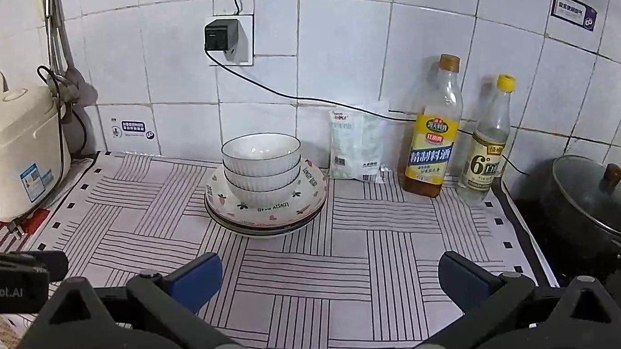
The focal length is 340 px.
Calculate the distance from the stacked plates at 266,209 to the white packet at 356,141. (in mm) 198
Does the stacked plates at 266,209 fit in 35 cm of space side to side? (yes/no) Yes
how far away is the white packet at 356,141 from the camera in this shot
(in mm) 572
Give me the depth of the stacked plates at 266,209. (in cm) 47.2
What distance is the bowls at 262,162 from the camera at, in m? 0.431
